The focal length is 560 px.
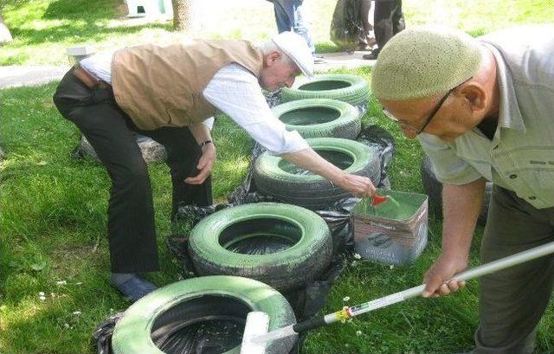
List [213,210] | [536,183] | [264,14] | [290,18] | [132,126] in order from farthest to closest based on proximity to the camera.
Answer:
1. [264,14]
2. [290,18]
3. [213,210]
4. [132,126]
5. [536,183]

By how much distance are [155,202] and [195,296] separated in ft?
6.04

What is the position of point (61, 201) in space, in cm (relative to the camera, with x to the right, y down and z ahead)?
(-167, 19, 432)

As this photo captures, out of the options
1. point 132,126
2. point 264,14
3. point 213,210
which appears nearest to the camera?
point 132,126

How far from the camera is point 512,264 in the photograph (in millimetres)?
2016

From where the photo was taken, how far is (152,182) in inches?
187

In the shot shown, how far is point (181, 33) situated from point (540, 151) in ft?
30.4

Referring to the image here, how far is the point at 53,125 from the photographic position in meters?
6.16

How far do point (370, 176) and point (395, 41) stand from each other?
2502mm

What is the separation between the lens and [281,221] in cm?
362

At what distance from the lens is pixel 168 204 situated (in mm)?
4445

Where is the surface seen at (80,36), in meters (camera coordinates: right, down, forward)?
(-4.00, -2.85, 11.34)

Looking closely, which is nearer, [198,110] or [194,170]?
[198,110]

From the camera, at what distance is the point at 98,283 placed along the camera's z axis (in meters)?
3.46

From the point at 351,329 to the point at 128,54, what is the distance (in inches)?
76.7

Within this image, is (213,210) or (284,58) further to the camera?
(213,210)

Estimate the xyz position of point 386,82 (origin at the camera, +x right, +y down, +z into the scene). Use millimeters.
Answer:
(310, -268, 1584)

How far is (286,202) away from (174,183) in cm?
80

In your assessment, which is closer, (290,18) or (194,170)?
(194,170)

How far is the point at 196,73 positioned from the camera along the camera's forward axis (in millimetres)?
2959

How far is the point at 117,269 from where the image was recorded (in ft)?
10.8

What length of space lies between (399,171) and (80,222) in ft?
8.48

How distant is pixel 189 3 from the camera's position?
10.1 meters
